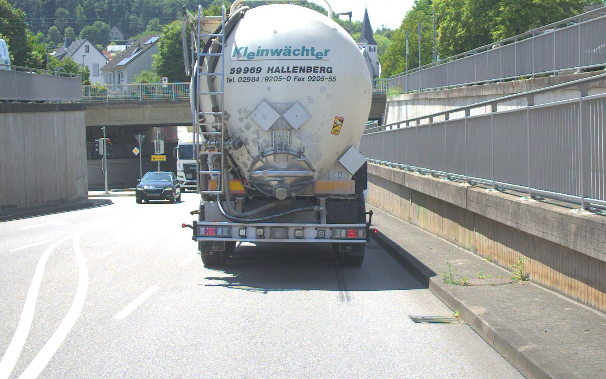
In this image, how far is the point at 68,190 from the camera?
146ft

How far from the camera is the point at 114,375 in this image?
7.93 meters

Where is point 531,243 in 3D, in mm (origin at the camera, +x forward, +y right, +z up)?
(13207, 2822, -708)

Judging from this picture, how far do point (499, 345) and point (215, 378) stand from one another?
8.83 feet

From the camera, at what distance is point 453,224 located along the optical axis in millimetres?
20530

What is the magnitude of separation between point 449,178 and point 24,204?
20.2 meters

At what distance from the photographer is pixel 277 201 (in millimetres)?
16840

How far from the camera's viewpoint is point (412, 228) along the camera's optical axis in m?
24.5

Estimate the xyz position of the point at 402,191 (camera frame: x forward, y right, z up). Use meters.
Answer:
(31.29, 2.94, -0.16)

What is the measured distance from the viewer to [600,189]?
1046 cm

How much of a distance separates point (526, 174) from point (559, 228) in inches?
104

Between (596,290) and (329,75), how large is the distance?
203 inches

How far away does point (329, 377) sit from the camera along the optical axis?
8.02m

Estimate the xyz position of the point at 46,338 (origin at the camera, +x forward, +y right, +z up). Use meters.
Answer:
(9.69, -2.28, -1.36)

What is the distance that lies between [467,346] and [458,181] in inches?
426

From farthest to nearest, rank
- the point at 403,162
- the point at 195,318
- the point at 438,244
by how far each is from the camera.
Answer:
the point at 403,162
the point at 438,244
the point at 195,318

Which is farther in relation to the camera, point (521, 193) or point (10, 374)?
point (521, 193)

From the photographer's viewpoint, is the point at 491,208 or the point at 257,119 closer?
the point at 257,119

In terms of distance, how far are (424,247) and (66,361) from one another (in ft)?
36.3

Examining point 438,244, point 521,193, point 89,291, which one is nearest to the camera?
point 89,291

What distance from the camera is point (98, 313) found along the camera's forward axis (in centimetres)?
1130

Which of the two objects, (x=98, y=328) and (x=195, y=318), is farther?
(x=195, y=318)

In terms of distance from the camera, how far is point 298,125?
1401 centimetres
